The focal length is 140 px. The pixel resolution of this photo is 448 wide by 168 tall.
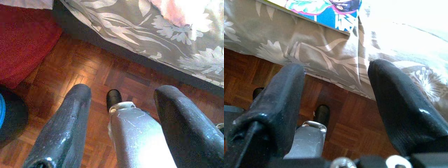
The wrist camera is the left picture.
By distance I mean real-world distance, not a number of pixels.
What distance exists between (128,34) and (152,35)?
6.2 centimetres

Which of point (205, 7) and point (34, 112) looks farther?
point (34, 112)

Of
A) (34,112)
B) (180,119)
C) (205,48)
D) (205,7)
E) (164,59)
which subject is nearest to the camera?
(180,119)

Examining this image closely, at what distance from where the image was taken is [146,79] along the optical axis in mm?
684

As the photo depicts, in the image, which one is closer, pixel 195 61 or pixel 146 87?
pixel 195 61

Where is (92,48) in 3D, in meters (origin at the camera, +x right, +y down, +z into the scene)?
(-0.089, -0.165, 0.670)

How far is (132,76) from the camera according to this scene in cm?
68.0

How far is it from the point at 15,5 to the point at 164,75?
0.615 metres

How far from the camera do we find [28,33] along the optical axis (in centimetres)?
48.7

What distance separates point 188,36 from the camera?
0.290m

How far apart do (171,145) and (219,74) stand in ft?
1.386

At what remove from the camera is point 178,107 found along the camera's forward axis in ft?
0.236

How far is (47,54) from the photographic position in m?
0.653

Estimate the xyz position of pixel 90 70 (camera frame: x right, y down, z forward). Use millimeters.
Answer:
(-100, -63, 666)

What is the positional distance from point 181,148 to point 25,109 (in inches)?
27.20

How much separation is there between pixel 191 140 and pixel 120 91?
24.17 inches

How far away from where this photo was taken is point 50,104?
652 mm

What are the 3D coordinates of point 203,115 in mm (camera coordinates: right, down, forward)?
(42, 15, 64)

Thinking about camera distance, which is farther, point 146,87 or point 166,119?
point 146,87

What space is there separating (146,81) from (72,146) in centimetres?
65.4

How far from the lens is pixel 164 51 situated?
0.382 meters

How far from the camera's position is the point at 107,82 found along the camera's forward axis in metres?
0.670

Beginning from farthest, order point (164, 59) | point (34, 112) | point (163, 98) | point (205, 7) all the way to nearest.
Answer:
point (34, 112)
point (164, 59)
point (205, 7)
point (163, 98)
